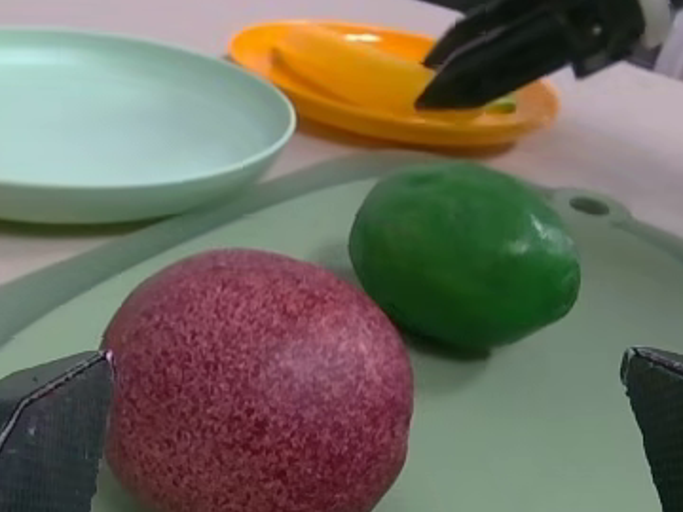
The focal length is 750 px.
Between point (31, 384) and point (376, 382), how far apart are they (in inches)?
2.51

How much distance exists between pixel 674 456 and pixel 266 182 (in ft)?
0.787

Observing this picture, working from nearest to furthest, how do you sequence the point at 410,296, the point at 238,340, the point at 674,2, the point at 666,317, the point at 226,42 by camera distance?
the point at 238,340, the point at 410,296, the point at 666,317, the point at 674,2, the point at 226,42

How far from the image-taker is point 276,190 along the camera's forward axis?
1.010 ft

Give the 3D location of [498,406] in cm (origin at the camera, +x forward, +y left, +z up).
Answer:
(21.3, -4.4, -4.3)

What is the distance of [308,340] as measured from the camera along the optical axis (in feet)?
0.413

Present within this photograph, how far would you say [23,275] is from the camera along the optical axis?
22.5 centimetres

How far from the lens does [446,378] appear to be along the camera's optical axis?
0.714ft

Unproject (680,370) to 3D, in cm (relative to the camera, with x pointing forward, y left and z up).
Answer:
(8.8, -4.0, -1.4)

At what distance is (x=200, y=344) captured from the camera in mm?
124

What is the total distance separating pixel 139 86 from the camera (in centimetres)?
38.2

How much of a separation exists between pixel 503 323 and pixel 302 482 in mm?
100

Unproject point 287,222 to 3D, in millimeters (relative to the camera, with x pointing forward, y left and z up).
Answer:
(283, 21, 12)

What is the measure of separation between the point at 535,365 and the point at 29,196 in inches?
6.51

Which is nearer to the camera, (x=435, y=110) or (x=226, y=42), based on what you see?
(x=435, y=110)

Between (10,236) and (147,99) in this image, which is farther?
(147,99)

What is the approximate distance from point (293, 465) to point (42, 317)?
0.117 metres

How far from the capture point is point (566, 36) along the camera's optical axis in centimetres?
33.6

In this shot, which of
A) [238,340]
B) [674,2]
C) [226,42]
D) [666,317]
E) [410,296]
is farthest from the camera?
[226,42]

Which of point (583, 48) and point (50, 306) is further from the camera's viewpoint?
point (583, 48)

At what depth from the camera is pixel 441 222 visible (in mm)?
206

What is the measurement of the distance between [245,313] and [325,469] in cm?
2.9

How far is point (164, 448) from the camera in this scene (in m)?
0.123
